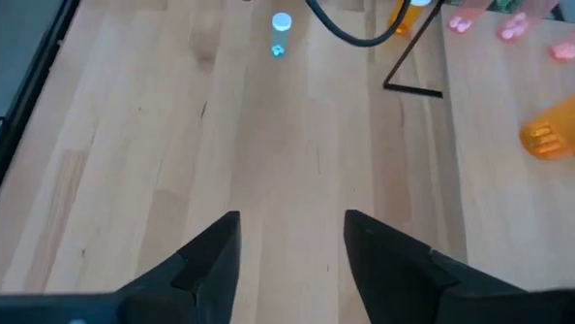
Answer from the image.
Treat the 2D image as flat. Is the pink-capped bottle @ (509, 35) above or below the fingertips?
Above
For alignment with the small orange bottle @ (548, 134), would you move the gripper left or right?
Right
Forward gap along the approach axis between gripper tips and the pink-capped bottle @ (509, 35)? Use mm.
About 256mm
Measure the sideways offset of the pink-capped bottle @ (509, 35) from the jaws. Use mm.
245mm right
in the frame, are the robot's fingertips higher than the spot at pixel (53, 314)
Yes
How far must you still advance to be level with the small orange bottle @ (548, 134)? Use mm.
About 165mm
